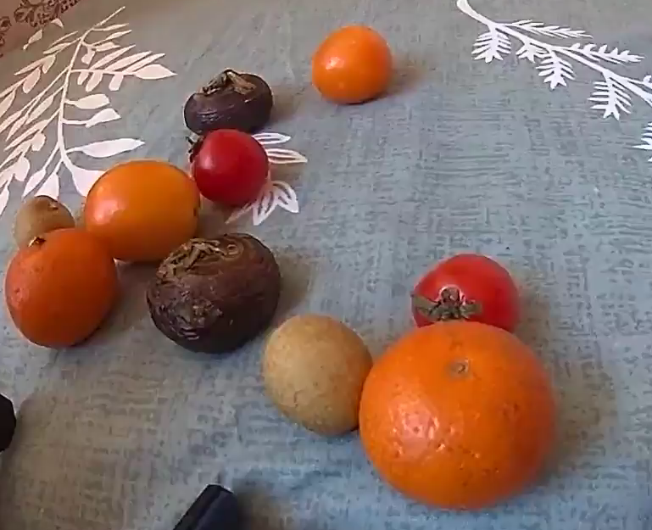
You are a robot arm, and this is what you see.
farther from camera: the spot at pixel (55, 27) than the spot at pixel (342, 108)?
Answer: Yes
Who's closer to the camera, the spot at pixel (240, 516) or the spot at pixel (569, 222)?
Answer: The spot at pixel (240, 516)
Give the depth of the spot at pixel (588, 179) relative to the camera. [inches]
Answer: 6.8in
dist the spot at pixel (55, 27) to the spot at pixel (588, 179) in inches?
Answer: 22.3in
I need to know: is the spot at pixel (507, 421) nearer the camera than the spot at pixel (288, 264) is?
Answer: Yes
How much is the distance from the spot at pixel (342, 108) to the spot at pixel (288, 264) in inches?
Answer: 3.9in
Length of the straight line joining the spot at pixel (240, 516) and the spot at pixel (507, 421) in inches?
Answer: 2.6in
